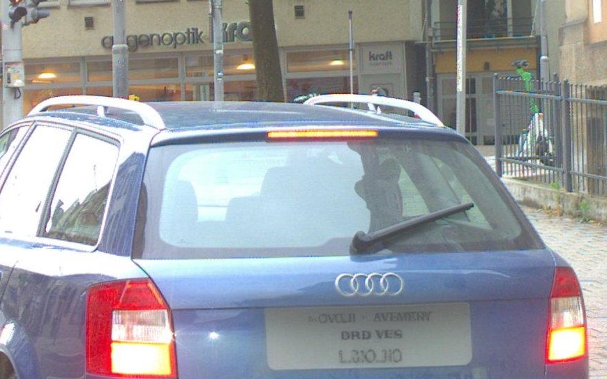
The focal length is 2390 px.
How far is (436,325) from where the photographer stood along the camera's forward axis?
6743 millimetres

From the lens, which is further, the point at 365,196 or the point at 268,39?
the point at 268,39

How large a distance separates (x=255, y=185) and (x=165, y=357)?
0.56m

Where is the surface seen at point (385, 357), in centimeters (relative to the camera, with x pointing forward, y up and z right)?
(671, -46, 23)

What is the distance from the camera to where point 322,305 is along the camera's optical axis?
22.0 feet

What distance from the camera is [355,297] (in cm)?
671

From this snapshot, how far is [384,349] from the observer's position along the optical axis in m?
6.71

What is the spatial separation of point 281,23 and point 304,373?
148 feet

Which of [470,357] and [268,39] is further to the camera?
[268,39]

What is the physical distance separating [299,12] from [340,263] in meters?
52.7

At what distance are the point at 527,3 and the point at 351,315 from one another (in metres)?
58.2

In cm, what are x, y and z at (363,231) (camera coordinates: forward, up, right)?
(702, -12, 18)

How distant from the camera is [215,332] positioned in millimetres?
6629

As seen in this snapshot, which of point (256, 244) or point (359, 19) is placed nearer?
point (256, 244)

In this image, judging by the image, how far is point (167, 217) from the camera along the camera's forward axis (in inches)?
265

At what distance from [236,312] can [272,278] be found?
141 millimetres

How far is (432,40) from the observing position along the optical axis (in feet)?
193

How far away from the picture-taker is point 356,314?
6641mm

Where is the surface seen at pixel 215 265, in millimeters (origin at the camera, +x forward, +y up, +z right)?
(6679, -209, -246)

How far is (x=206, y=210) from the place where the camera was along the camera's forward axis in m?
6.73

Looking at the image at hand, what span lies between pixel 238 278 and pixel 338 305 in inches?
11.4
